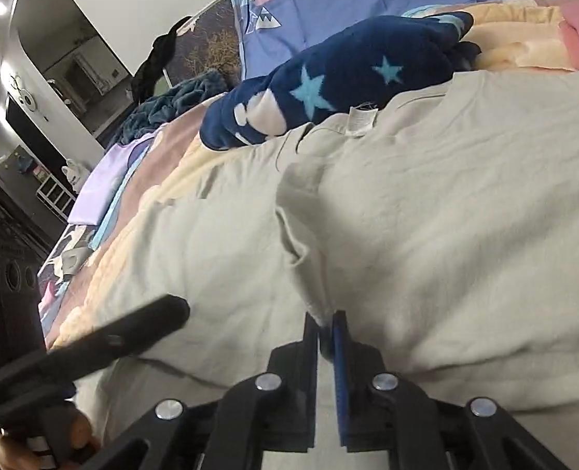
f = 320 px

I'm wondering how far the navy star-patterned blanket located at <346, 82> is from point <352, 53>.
2.8 centimeters or so.
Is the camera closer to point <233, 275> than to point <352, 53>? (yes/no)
yes
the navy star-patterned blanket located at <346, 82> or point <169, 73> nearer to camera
the navy star-patterned blanket located at <346, 82>
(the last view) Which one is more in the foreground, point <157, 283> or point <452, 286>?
Point <452, 286> is closer to the camera.
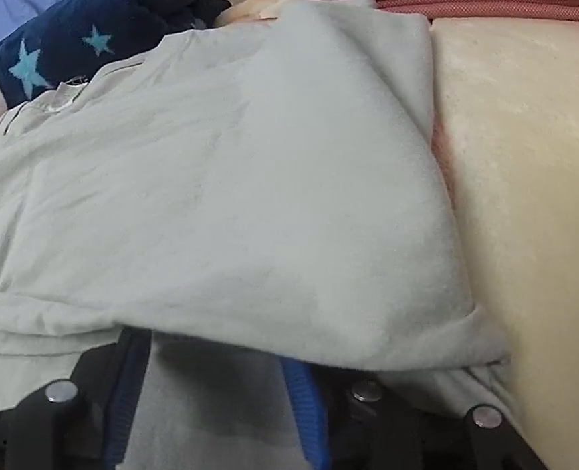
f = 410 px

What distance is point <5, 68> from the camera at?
30.3 centimeters or so.
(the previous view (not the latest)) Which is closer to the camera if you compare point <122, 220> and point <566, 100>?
Point <566, 100>, by the look of it.
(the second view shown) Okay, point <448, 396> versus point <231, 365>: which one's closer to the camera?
Point <448, 396>, I think.
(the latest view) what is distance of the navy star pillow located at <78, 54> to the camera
About 27.6 centimeters.
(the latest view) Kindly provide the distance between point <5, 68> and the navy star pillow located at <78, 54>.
I get 10.7 centimeters.
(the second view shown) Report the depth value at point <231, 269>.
Maybe 11.4 centimeters.
